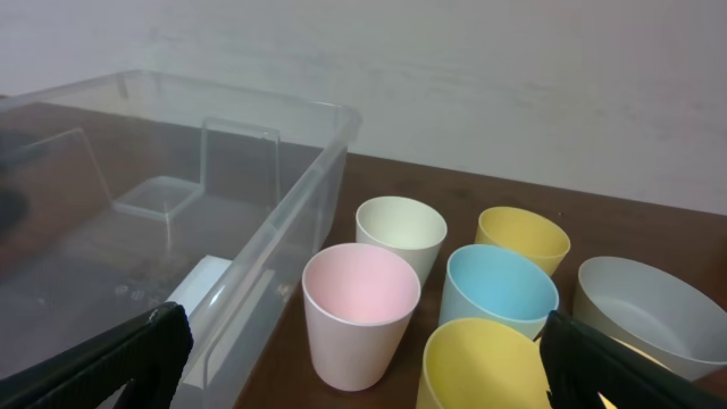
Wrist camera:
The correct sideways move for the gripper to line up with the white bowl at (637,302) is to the right.
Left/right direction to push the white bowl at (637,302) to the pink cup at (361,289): left.
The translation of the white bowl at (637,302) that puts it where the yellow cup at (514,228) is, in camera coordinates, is 13.1 centimetres to the left, 7.5 centimetres up and 1.3 centimetres back.
